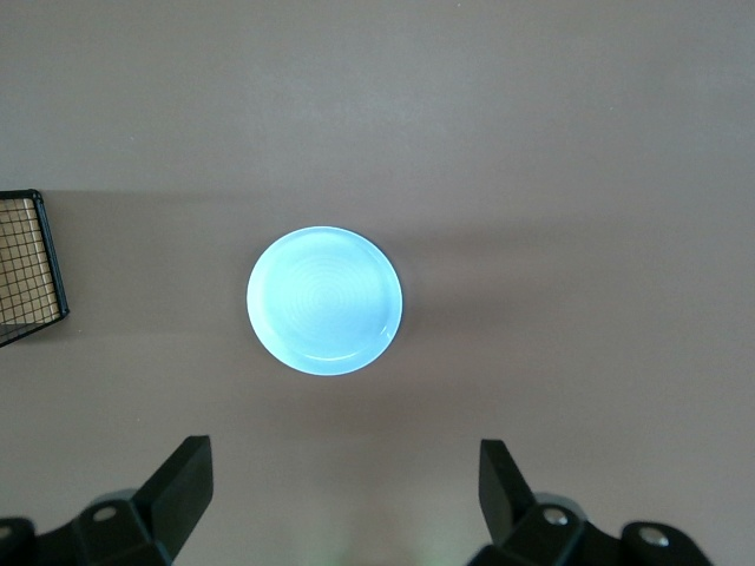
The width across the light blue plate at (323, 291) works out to 18.6 centimetres.
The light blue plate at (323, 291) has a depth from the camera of 55.9 centimetres.
